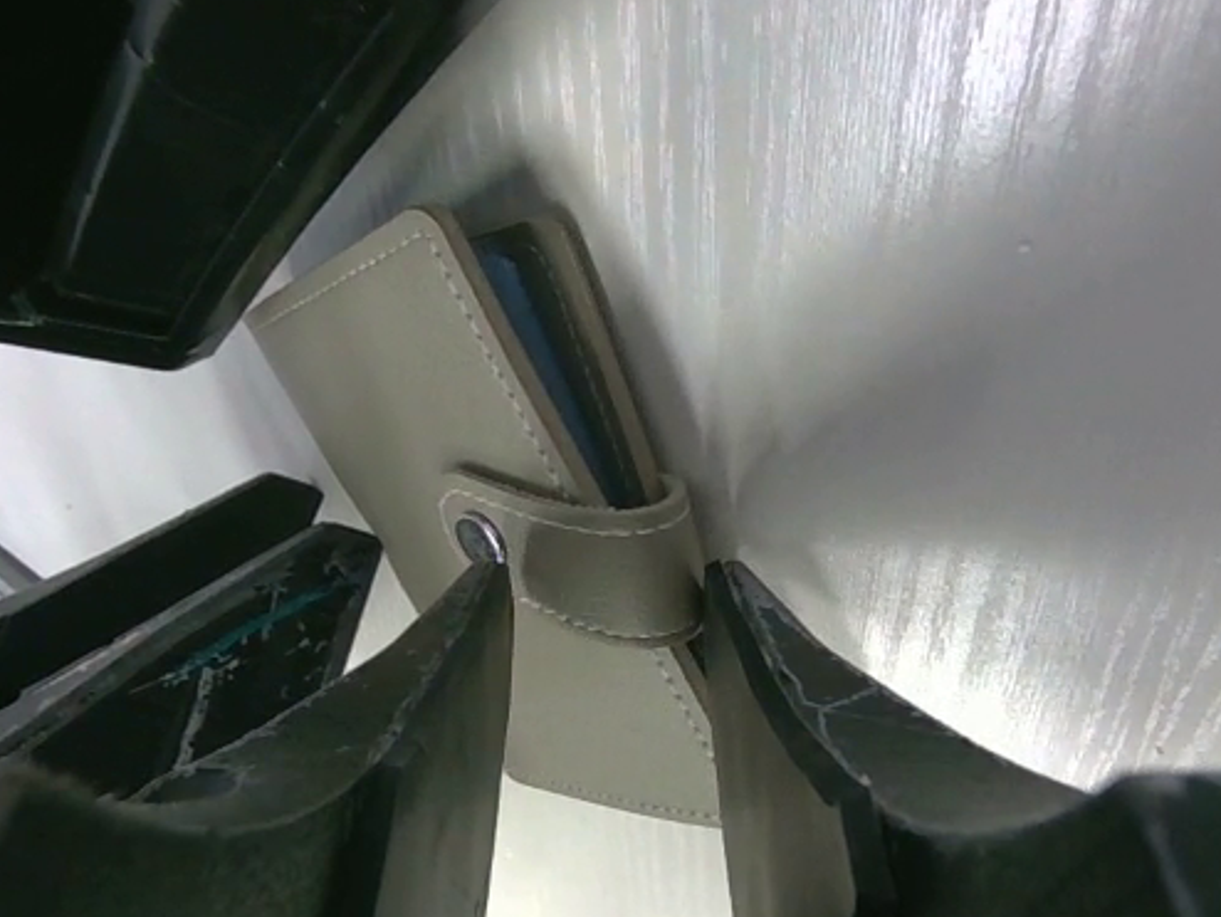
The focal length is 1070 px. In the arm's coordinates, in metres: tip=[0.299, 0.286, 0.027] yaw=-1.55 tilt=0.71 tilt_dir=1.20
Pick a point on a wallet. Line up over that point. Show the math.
Wallet: at (441, 354)
Going straight down, the gripper lands at: (607, 575)
Gap right in the image ≈ -0.027 m
Gap up in the image ≈ 0.027 m
Image right, in the arm's axes = (cos(yaw), sin(yaw)) = (cos(-1.55), sin(-1.55)) = (0.021, -1.000)
Image up, in the arm's axes = (-sin(yaw), cos(yaw)) = (1.000, 0.021)
Move = gap right × image right + gap up × image up = -0.027 × (0.021, -1.000) + 0.027 × (1.000, 0.021) = (0.026, 0.028) m
Goal = tip + move = (0.299, 0.286) + (0.026, 0.028) = (0.325, 0.314) m
Distance to move = √(0.026² + 0.028²) = 0.038 m
Already lined up (within 0.02 m)? 0.038 ≥ 0.02, so no
